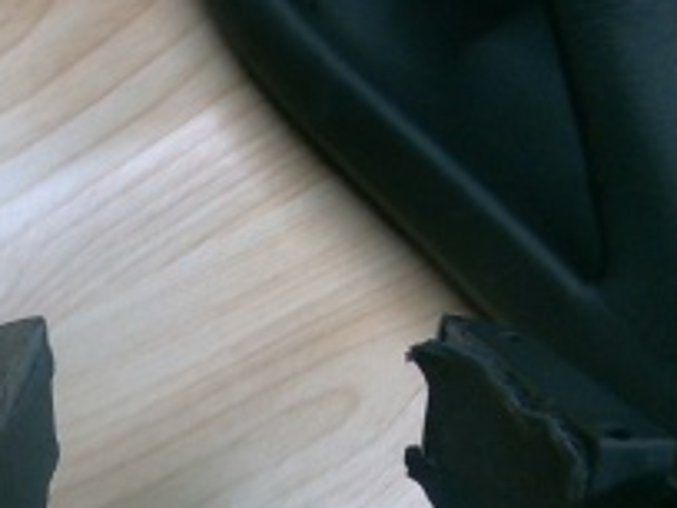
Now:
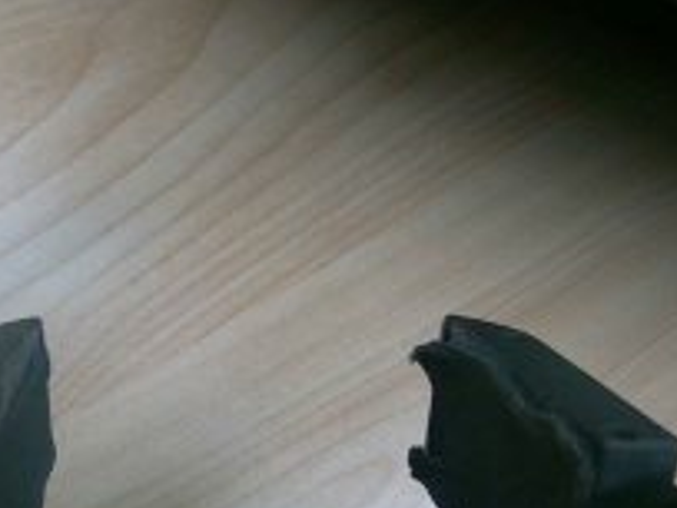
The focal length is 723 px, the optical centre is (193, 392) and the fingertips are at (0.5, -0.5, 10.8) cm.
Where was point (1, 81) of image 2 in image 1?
out of view
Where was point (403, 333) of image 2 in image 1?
[371, 266]
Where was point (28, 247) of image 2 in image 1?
out of view
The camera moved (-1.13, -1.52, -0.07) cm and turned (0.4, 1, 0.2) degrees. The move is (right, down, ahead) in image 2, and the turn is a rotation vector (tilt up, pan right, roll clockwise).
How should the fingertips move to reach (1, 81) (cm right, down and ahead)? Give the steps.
In image 1: out of view, so can't triangulate
Estimated depth ≈ 17.3 cm
Right of the camera = (x - centre x) * depth / focal length = (1 - 193) * 17.3 / 723 = -4.6 cm
Down from the camera = (y - centre y) * depth / focal length = (81 - 392) * 17.3 / 723 = -7.4 cm
From the fingertips = (right, down, depth) - fingertips = (-4.6, -7.4, 17.3) - (0.5, -0.5, 10.8) = (-5.1, -6.9, 6.5) cm
Is that point where the fingertips would close? no
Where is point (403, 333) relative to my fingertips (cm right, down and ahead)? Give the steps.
In image 1: (371, 266)
Lens distortion: small
With the camera's turn undone = (371, 266) rotated by (-0.4, -1, -0.2) degrees = (357, 271)
Parallax in y = 271 - 333 = -62 px
Pixels from centre = 271 - 392 = -121 px
Depth = (focal length * move down - pixels from centre * move ahead) / parallax = (723 * (-1.52) - (-121) * (-0.07)) / (-62) = (-1098.96 - 8.47) / (-62) = -1107.43 / (-62) = 17.9 cm
Right of the camera = (x - centre x) * depth / focal length = (403 - 193) * 17.9 / 723 = 5.2 cm
Down from the camera = (y - centre y) * depth / focal length = (333 - 392) * 17.9 / 723 = -1.5 cm
From the fingertips = (right, down, depth) - fingertips = (5.2, -1.5, 17.9) - (0.5, -0.5, 10.8) = (4.7, -1.0, 7.1) cm
Is that point where the fingertips would close? no
